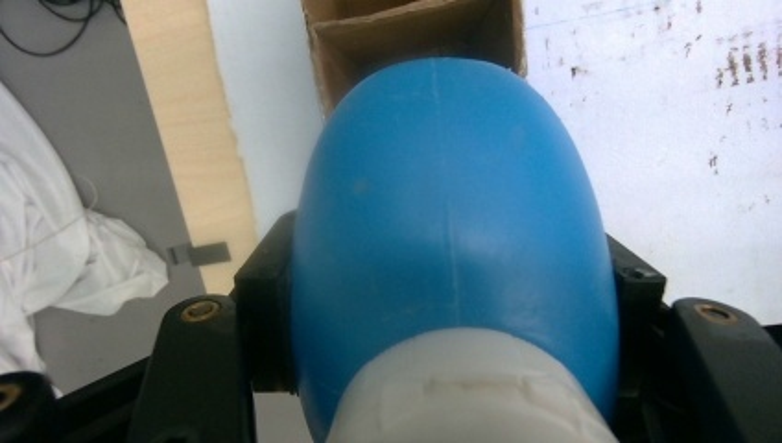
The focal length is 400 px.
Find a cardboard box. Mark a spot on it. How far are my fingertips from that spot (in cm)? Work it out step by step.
Where the fingertips would meet: at (427, 244), depth ≈ 11.2 cm
Cardboard box: at (375, 23), depth ≈ 18.9 cm
Forward = object depth − fingertip depth = 18.9 − 11.2 = 7.7 cm
Right of the fingertips ≈ -1.7 cm
Down from the fingertips ≈ -10.0 cm
Total distance = √(forward² + right² + down²) = √(7.7² + (-1.7)² + (-10.0)²) = 12.7 cm
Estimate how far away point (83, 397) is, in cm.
6.4
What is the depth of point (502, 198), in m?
0.069
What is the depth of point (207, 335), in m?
0.065
